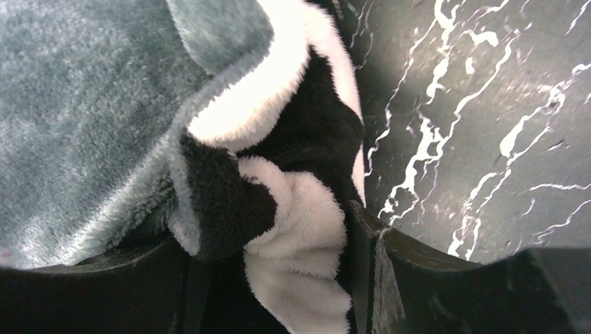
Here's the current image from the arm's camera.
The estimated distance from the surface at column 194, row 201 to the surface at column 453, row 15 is 23 centimeters.
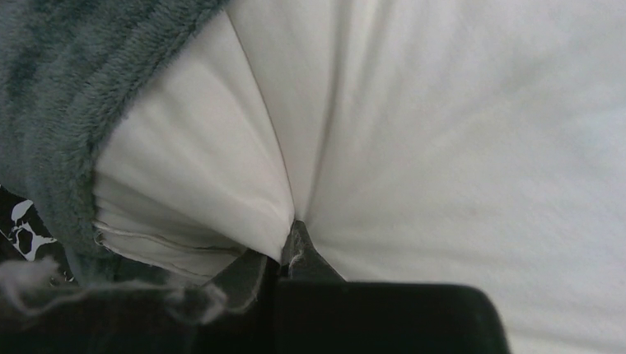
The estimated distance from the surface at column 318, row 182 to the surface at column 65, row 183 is 9 centimeters.
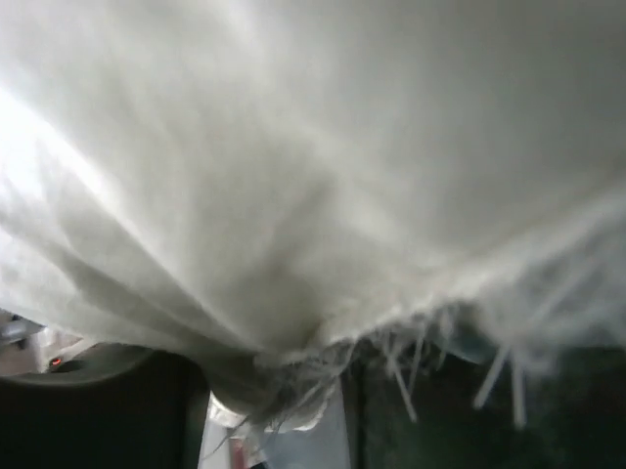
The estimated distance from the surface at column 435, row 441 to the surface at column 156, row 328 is 6 centimeters.
